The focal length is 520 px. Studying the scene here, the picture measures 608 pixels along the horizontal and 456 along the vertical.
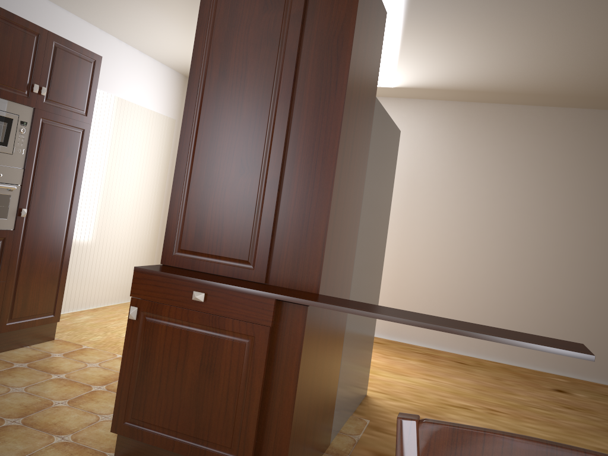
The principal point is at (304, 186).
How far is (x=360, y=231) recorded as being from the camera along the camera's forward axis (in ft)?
8.86

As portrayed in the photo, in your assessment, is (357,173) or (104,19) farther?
(104,19)

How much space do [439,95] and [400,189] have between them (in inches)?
39.6

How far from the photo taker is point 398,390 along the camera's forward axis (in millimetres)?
3629

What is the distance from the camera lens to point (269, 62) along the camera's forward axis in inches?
87.8

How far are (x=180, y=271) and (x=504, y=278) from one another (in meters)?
3.74

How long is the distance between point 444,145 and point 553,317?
1898mm

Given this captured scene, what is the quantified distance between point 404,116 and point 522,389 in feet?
9.01

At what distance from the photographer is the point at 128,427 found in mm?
2085

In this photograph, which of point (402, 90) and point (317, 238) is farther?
point (402, 90)

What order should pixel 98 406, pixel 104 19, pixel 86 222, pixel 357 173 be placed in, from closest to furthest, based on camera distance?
pixel 357 173 < pixel 98 406 < pixel 104 19 < pixel 86 222

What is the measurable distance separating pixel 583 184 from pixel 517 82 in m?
1.24

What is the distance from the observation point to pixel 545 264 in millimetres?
4879

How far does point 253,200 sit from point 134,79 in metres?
3.33

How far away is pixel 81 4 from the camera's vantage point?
3.96 m

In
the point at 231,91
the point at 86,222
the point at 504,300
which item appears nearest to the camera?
the point at 231,91

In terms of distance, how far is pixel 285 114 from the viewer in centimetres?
218

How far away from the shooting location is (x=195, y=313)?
80.4 inches

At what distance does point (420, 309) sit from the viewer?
17.0 feet

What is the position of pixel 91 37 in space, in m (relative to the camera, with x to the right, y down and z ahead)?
(-1.79, -1.26, 4.43)

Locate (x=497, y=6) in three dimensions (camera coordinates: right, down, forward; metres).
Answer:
(1.12, -1.03, 3.03)

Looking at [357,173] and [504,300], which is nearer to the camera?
[357,173]

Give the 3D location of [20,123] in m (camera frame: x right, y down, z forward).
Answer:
(-1.72, -0.38, 3.18)
